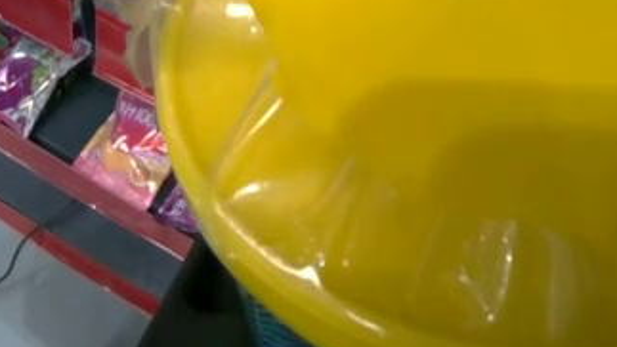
> I need to know which of the surface at (144, 271) and the surface at (140, 113) is farther from the camera.
surface at (144, 271)
> Distance from camera to the surface at (73, 138): does it exceed 540 mm? Return a boolean.
true
> Which is nearer to the camera, would you say: the surface at (42, 304) or the surface at (167, 182)?
surface at (167, 182)
> At what distance from the camera does the surface at (144, 275) appear, in mm? A rough figure will do.
1126
> Tell me the distance from the viewpoint to the surface at (31, 267). In mm, please. A rough figure will do.
1235
